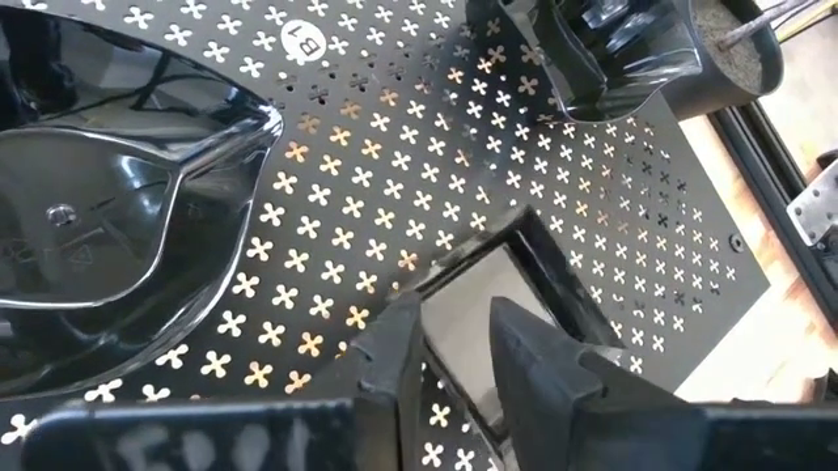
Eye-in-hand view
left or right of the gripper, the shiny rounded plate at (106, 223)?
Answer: It's left for the shiny rounded plate at (106, 223).
